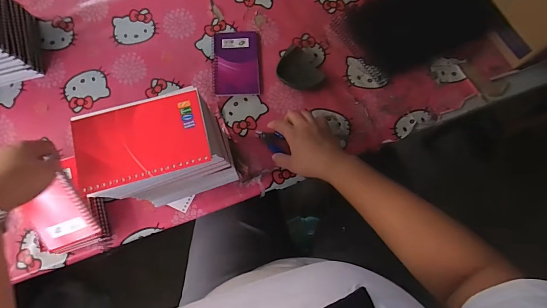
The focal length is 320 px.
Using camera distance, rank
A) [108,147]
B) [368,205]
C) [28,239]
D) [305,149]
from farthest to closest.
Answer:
[28,239] → [305,149] → [368,205] → [108,147]

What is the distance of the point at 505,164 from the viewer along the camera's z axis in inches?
41.99

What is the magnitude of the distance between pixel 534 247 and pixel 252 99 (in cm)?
105.6

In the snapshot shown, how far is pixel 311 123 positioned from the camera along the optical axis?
496 mm

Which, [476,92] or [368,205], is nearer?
[368,205]

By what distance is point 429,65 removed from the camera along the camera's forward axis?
0.591 metres

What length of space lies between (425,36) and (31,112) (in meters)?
0.734

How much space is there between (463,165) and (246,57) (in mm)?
1061

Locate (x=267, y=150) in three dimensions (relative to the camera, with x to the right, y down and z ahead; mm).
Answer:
(-10, -5, 552)

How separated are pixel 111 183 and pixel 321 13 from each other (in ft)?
1.647

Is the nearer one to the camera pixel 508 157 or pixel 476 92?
pixel 476 92

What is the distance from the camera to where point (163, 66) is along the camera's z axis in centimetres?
59.8

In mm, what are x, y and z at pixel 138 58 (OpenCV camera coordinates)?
(-255, -181, 602)

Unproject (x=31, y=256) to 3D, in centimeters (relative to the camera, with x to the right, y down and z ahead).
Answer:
(-39.2, 16.6, 51.5)

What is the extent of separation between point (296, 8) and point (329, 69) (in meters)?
0.146

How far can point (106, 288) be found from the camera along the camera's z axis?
114.2 cm

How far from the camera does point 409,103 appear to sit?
0.574 meters

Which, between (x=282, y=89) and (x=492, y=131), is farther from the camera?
(x=492, y=131)

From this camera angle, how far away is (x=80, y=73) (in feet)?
1.941

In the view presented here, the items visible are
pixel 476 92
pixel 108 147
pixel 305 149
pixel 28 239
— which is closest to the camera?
pixel 108 147

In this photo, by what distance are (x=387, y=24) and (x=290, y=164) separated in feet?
1.114

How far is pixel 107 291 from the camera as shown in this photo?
3.749ft

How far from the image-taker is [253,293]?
0.263 m
